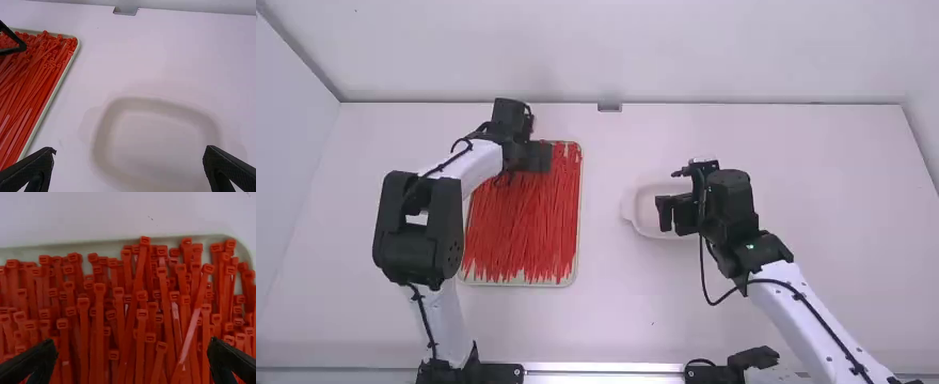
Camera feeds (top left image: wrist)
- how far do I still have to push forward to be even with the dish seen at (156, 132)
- About 146 mm, forward only.
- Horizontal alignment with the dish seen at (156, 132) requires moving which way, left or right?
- I'd say right.
